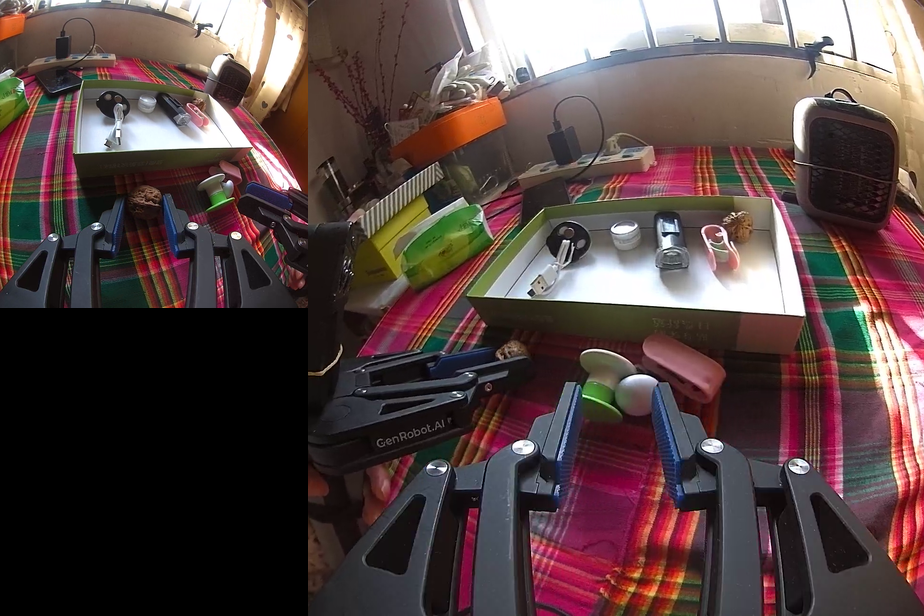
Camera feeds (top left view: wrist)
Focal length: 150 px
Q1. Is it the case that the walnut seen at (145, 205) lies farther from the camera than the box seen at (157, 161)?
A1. no

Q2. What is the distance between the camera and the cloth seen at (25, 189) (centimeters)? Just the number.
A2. 9.8

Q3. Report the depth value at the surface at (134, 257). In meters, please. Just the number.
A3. 0.096

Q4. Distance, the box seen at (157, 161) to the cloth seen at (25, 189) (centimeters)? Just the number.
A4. 13.7

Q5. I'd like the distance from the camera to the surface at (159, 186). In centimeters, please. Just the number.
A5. 14.6

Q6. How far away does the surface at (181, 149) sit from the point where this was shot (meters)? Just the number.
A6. 0.136

